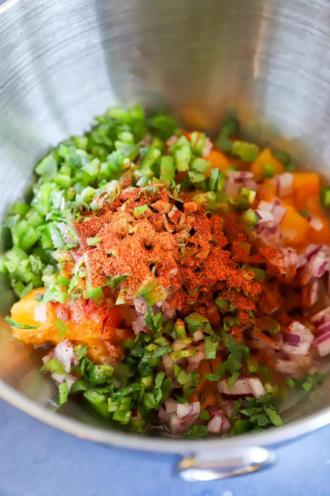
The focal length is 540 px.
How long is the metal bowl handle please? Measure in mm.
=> 27mm
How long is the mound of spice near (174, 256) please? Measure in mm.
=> 73mm
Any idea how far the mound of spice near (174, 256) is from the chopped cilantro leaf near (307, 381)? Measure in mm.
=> 67mm
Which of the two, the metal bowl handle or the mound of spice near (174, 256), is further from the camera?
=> the mound of spice
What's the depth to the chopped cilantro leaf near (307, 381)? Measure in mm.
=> 193mm
